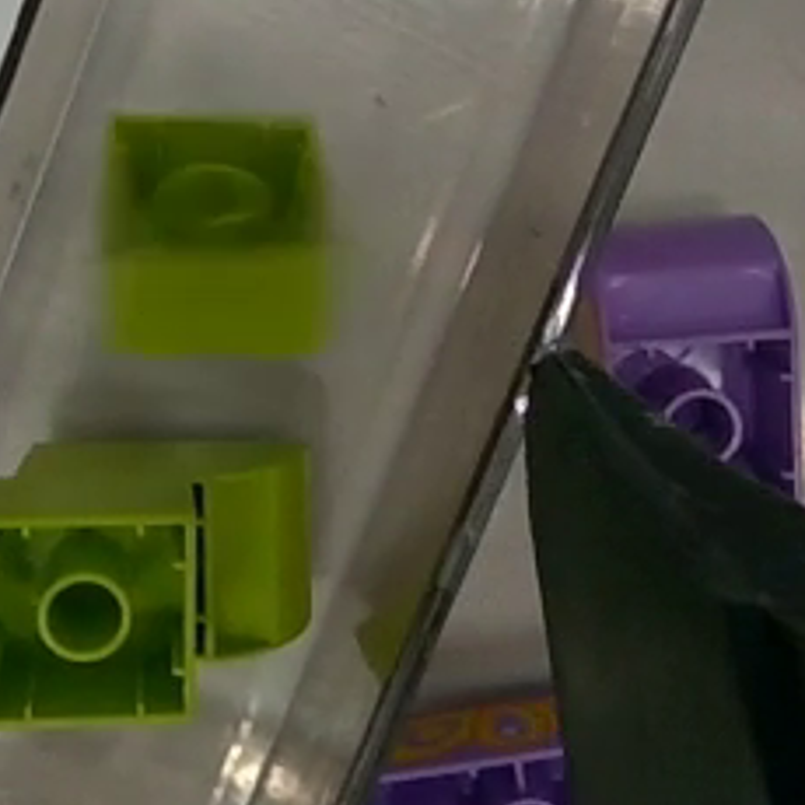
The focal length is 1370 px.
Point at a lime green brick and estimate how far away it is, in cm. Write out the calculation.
Pixel: (215, 208)
Opposite edges: (217, 120), (217, 355)
Apparent size = 355 − 120 = 235 px
Actual size ≈ 3.9 cm
Depth = focal length × actual size ÷ apparent size = 1370 × 3.9 ÷ 235 = 22.7 cm
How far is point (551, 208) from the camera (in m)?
0.216
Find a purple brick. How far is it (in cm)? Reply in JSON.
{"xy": [687, 295], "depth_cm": 21.4}
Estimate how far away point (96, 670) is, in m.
0.197
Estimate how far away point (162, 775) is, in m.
0.245
